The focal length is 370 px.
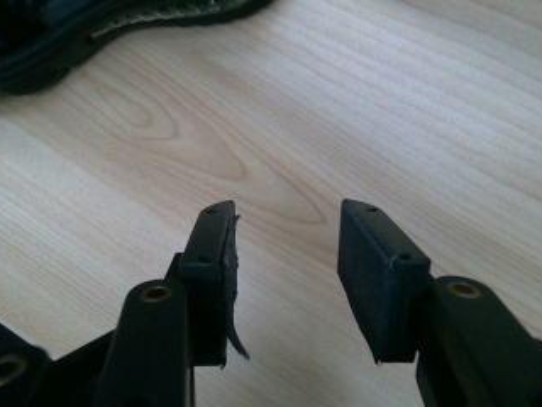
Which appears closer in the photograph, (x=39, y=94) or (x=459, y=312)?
(x=459, y=312)

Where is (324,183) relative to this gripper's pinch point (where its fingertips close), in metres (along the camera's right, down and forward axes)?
(0.018, -0.015, 0.050)

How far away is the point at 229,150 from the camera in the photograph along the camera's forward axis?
165mm

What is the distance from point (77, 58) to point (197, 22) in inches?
2.21

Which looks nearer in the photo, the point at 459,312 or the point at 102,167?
the point at 459,312

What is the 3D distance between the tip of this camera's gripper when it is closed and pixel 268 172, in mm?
55

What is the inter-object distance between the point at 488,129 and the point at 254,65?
0.105 metres

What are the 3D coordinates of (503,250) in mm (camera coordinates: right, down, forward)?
(98, 20, 158)

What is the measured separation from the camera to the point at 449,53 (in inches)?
6.38

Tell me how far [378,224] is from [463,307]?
1.04 inches

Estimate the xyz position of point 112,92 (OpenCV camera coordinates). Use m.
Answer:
(-0.074, -0.052, 0.168)

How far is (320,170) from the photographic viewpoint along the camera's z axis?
6.41 inches

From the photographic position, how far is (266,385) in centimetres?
16.0

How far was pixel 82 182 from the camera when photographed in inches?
6.59

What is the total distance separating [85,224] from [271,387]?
4.38 inches

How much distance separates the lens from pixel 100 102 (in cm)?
16.8

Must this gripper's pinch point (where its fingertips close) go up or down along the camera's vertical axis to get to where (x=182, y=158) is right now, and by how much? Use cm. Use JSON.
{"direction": "up", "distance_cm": 2.7}

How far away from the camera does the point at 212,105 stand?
16.6 cm

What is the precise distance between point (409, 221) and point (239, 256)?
75 millimetres

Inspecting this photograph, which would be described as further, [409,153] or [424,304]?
[409,153]

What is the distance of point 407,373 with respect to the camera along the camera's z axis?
0.158 metres

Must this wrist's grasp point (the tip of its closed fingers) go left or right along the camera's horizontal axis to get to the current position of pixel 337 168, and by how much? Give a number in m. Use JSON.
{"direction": "right", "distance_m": 0.024}

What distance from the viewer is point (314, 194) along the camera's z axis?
16.3 centimetres

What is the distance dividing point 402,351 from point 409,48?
0.446 feet

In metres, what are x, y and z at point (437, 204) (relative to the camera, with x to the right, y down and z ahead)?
(0.071, 0.000, 0.160)
